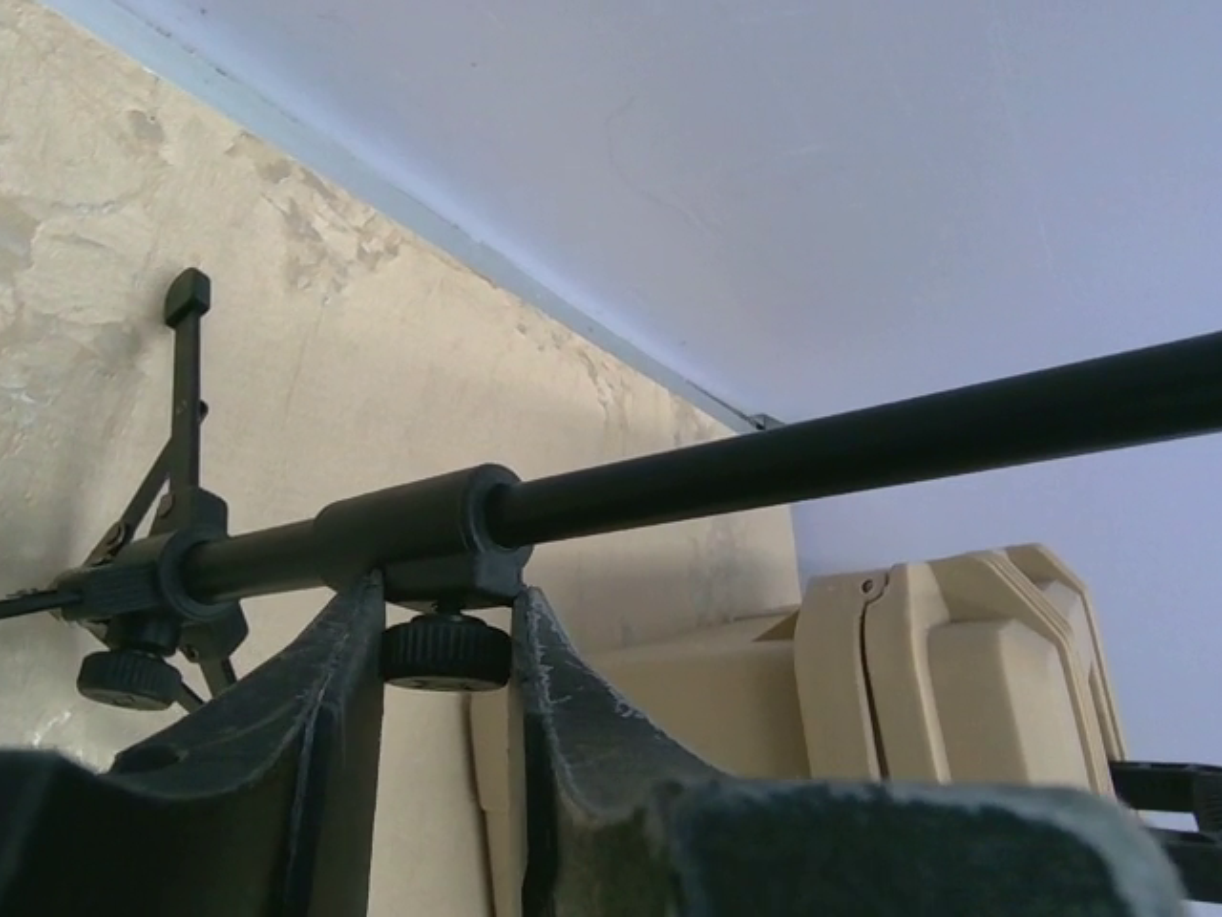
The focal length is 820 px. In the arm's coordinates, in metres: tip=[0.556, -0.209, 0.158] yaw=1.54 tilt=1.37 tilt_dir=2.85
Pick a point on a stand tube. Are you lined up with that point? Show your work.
Stand tube: pixel (894, 430)
Going straight down, the gripper lands at: (449, 600)
Offset right in the image ≈ -0.005 m, after correcting for the viewing angle (in raw pixels, the point is right of the landing spot)
Offset up in the image ≈ 0.009 m
Image right, in the arm's axes = (cos(yaw), sin(yaw)) = (cos(1.54), sin(1.54)) = (0.031, 1.000)
Image up, in the arm's axes = (-sin(yaw), cos(yaw)) = (-1.000, 0.031)
Move = offset right × image right + offset up × image up = -0.005 × (0.031, 1.000) + 0.009 × (-1.000, 0.031) = (-0.009, -0.005) m
New position = tip + move = (0.556, -0.209) + (-0.009, -0.005) = (0.547, -0.214) m
Length of the move = √((-0.009)² + (-0.005)²) = 0.010 m
Lined up (within 0.02 m)? 0.010 < 0.02, so yes
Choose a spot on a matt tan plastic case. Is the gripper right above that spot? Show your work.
Matt tan plastic case: pixel (970, 669)
Going straight down, the gripper lands at: (449, 600)
Offset right in the image ≈ 0.155 m
Offset up in the image ≈ 0.001 m
Image right, in the arm's axes = (cos(yaw), sin(yaw)) = (cos(1.54), sin(1.54)) = (0.031, 1.000)
Image up, in the arm's axes = (-sin(yaw), cos(yaw)) = (-1.000, 0.031)
Move = offset right × image right + offset up × image up = 0.155 × (0.031, 1.000) + 0.001 × (-1.000, 0.031) = (0.004, 0.155) m
New position = tip + move = (0.556, -0.209) + (0.004, 0.155) = (0.560, -0.054) m
Length of the move = √(0.004² + 0.155²) = 0.155 m
Lined up (within 0.02 m)? 0.155 ≥ 0.02, so no
